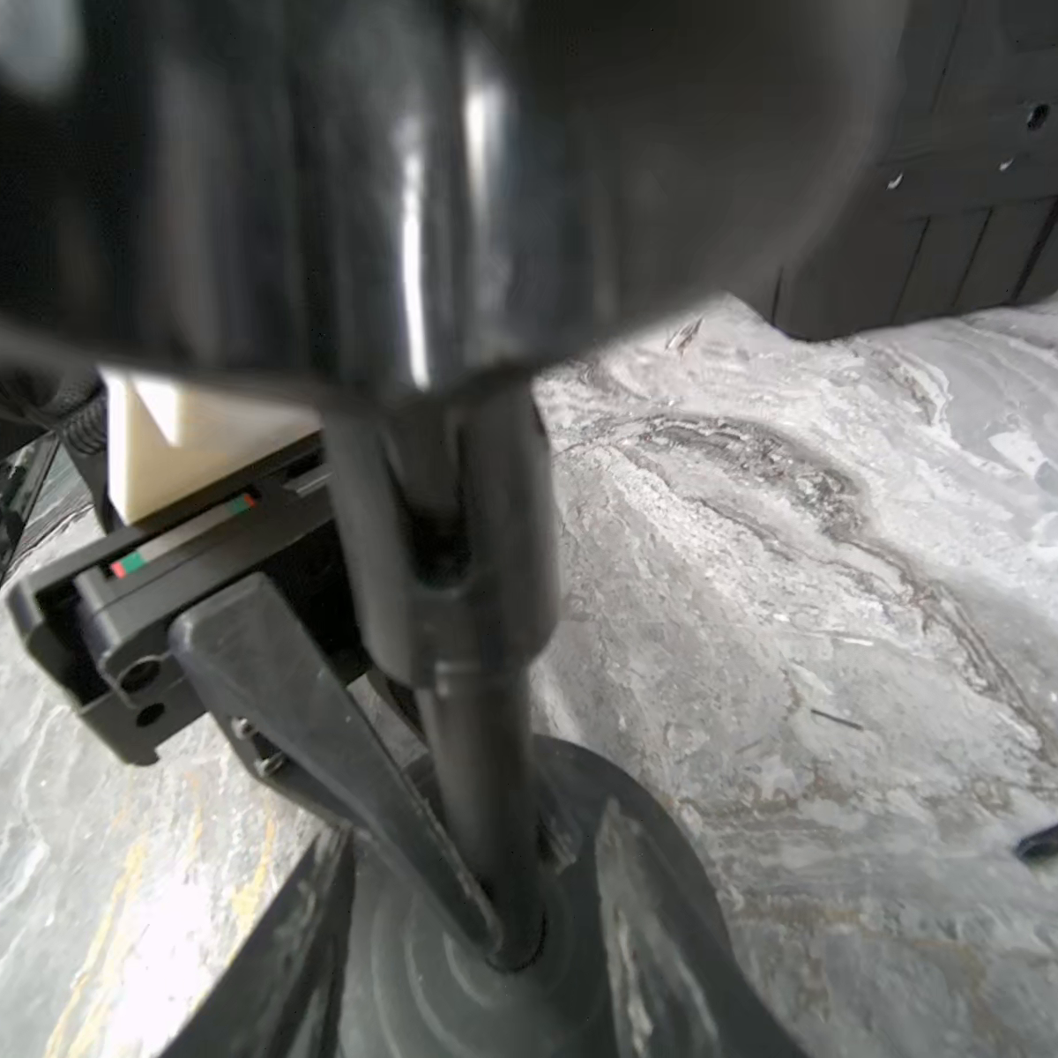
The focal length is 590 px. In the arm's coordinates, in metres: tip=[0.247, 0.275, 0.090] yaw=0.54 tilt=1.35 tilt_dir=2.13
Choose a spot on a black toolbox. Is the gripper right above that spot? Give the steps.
Black toolbox: at (1040, 85)
Going straight down, the gripper lands at: (505, 1014)
Gap right in the image ≈ 0.284 m
Gap up in the image ≈ 0.325 m
Image right, in the arm's axes = (cos(yaw), sin(yaw)) = (cos(0.54), sin(0.54)) = (0.858, 0.514)
Image up, in the arm's axes = (-sin(yaw), cos(yaw)) = (-0.514, 0.858)
Move = gap right * image right + gap up * image up = 0.284 * (0.858, 0.514) + 0.325 * (-0.514, 0.858) = (0.077, 0.425) m
New position = tip + move = (0.247, 0.275) + (0.077, 0.425) = (0.324, 0.700) m
Length of the move = sqrt(0.077^2 + 0.425^2) = 0.432 m
Lined up (within 0.02 m)? 0.432 >= 0.02, so no
